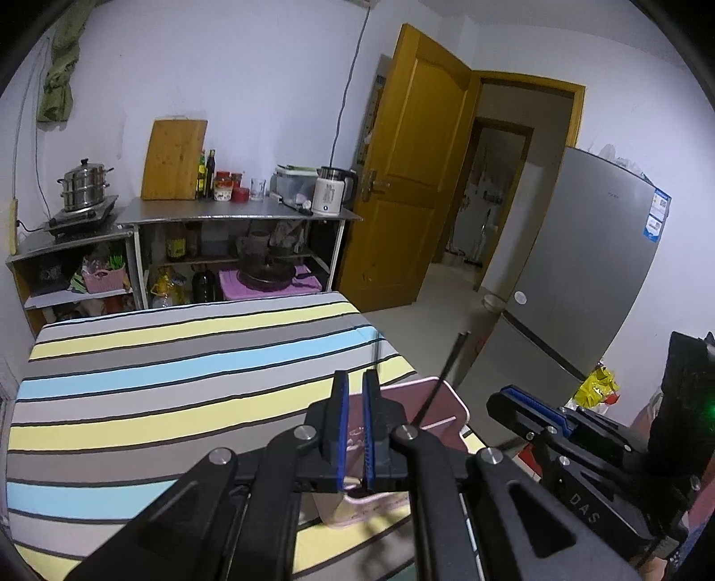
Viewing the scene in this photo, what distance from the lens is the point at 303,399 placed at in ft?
1.290

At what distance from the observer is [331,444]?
2.93 inches

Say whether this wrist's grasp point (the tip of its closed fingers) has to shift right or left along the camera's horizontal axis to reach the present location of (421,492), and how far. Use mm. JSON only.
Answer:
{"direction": "right", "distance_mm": 17}

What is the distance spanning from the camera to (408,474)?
0.065m

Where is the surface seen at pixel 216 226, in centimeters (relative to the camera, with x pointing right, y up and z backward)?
(-73.7, 43.2, -130.5)

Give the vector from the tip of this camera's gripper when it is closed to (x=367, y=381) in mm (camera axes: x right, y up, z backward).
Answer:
(6, 4, 19)

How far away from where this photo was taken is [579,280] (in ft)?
2.471

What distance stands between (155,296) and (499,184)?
394.9cm

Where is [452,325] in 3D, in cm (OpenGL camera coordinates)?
(80.1, -15.1, -212.2)

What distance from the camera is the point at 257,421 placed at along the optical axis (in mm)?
339

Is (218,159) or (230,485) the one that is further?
(218,159)

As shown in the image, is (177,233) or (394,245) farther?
(394,245)

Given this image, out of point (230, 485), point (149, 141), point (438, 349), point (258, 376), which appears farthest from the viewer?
point (438, 349)

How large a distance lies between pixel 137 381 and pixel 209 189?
124.0cm

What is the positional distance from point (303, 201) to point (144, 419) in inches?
50.26

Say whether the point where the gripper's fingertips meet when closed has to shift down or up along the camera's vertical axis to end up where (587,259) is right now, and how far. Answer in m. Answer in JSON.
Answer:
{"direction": "up", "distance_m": 0.204}

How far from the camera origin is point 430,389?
29.4 cm

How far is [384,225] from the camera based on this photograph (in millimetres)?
1622

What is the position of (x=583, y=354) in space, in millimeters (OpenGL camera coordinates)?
(862, -179, -751)

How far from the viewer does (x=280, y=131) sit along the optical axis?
4.249 ft

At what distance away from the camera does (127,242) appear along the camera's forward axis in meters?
0.805

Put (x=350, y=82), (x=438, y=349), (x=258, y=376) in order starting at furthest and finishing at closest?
(x=438, y=349) > (x=350, y=82) > (x=258, y=376)

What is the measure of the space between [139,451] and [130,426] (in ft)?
0.144

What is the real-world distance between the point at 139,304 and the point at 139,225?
354 millimetres

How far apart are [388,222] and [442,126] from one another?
0.749 metres

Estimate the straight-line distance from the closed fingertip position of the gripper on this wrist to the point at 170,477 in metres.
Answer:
0.291

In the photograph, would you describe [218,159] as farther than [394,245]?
No
